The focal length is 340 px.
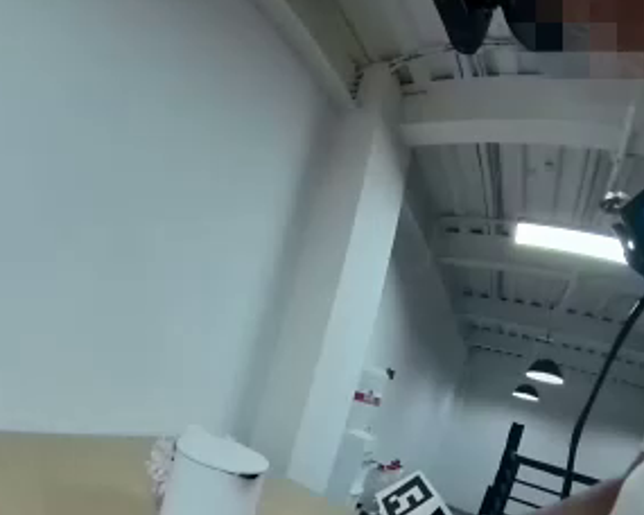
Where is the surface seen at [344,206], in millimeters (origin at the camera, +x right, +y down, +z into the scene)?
(102, -229, 1615)

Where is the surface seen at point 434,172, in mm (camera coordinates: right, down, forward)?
(899, -693, 2876)

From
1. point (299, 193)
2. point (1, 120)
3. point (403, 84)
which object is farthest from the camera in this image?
point (403, 84)

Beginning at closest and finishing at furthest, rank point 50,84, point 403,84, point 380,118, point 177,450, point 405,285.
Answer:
point 177,450 < point 50,84 < point 380,118 < point 403,84 < point 405,285

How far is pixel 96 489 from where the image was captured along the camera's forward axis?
1.538ft

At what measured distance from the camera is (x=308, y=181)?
1.621 metres

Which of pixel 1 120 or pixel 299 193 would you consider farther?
pixel 299 193

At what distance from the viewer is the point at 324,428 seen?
1379mm

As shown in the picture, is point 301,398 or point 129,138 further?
point 301,398

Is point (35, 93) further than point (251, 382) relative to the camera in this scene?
No

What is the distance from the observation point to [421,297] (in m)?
3.147

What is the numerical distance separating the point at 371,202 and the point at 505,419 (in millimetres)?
3769

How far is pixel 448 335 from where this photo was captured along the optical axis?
3.934 metres

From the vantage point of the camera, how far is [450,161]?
271.4 centimetres

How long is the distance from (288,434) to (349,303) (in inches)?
24.70

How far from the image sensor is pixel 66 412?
0.672 metres

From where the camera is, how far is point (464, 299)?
4221 millimetres

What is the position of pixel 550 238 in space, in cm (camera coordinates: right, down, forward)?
(136.4, -18.2, 202.1)

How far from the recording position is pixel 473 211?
3107 mm

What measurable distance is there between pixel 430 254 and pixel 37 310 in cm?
311.7

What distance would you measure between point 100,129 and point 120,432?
0.884 m

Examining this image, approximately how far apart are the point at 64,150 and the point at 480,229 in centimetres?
325.0

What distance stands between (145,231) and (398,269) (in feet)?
6.814
